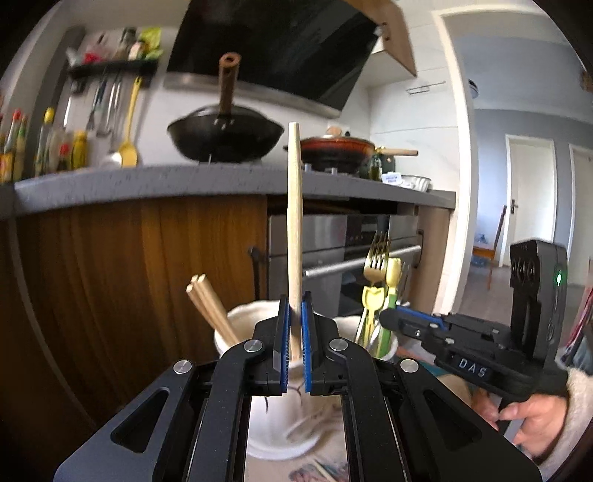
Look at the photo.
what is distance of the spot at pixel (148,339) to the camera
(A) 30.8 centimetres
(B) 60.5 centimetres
A
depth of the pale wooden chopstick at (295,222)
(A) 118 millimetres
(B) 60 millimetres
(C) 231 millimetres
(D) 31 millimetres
A
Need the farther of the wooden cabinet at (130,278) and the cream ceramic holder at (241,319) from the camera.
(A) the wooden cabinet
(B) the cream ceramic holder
A
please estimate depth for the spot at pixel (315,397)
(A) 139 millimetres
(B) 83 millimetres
A
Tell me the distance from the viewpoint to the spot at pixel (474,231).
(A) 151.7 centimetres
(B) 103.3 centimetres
B
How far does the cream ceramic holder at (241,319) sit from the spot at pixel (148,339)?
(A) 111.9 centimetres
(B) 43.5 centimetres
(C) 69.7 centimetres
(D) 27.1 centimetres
D
